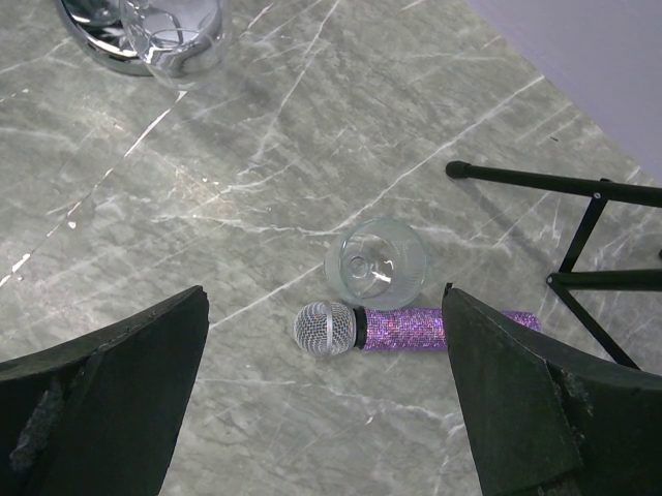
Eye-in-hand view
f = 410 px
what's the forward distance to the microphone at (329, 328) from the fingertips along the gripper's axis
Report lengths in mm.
86 mm
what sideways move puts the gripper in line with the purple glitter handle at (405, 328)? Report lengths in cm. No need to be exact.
7 cm to the right
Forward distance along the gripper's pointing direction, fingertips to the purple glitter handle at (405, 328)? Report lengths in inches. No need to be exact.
4 in
